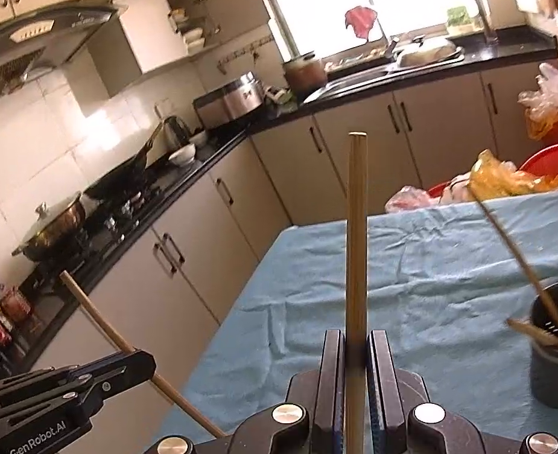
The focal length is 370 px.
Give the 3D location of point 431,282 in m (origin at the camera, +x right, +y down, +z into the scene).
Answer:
(0.204, 0.075, 0.466)

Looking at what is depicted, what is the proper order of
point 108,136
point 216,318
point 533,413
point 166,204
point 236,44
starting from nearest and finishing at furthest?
point 533,413, point 166,204, point 216,318, point 108,136, point 236,44

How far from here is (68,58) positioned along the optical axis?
4.672ft

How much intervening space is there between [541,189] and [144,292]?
1219mm

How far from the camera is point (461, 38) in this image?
1.55 meters

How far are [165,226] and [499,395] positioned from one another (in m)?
1.19

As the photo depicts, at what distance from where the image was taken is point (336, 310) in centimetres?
51.1

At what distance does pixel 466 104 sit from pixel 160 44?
145.9 centimetres

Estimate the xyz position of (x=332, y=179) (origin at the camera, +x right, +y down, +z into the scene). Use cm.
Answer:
(24.9, -22.8, 174.0)

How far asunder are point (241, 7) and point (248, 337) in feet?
6.60

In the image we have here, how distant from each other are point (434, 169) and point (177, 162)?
3.784ft

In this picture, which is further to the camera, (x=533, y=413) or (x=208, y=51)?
(x=208, y=51)

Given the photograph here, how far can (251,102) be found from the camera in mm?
1723

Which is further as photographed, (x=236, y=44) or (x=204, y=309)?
(x=236, y=44)

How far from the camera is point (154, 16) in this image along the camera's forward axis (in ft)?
5.26

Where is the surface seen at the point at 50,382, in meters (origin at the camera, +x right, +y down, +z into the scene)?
(-0.151, 0.093, 0.189)

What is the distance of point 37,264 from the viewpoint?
131.2cm

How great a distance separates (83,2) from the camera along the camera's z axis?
1.20 m

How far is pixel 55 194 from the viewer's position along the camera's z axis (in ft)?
4.67

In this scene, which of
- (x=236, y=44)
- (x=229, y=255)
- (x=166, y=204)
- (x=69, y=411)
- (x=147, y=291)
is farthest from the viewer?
(x=236, y=44)

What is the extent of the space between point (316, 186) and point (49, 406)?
5.617 ft

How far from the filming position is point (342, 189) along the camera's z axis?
1.75m

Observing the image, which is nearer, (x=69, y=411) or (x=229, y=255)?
(x=69, y=411)
